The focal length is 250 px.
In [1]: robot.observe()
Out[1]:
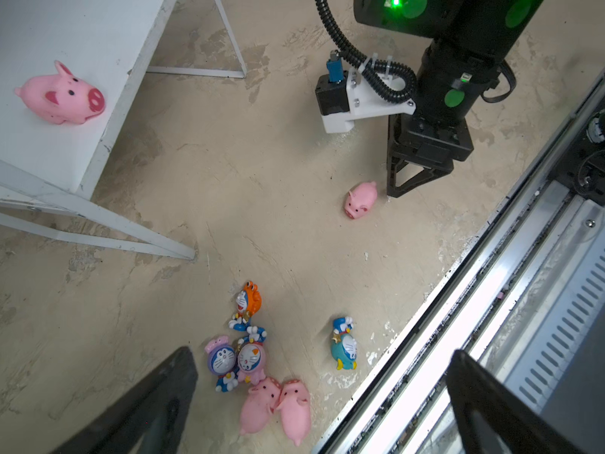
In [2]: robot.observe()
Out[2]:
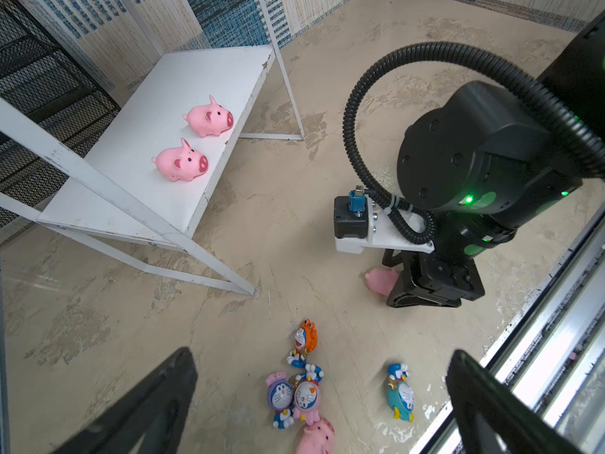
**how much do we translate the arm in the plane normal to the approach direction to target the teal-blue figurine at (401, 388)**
8.4 centimeters right, then 18.1 centimeters down.

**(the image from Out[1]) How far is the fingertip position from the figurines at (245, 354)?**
About 21.1 centimeters.

